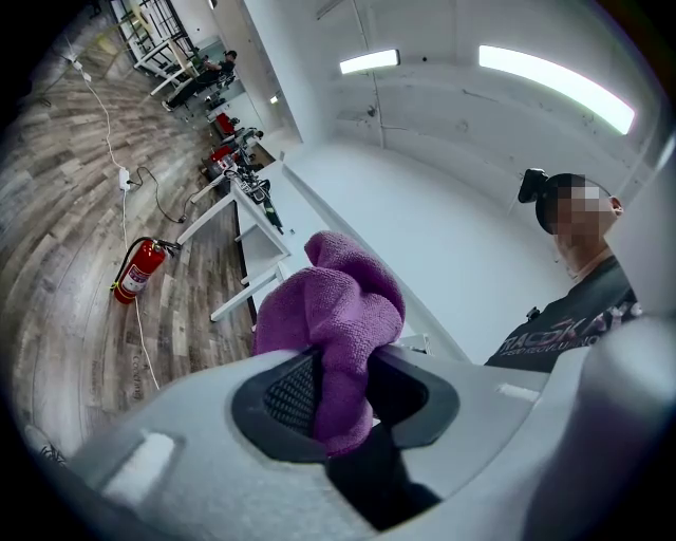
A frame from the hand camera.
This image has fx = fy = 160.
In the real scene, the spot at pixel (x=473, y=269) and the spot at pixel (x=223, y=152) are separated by 5.09 m, point to point.
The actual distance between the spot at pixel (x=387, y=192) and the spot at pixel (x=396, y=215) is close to 0.41 m.
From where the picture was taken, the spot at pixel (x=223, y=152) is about 2.82 m away.
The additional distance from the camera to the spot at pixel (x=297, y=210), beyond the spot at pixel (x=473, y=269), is 1.15 m.
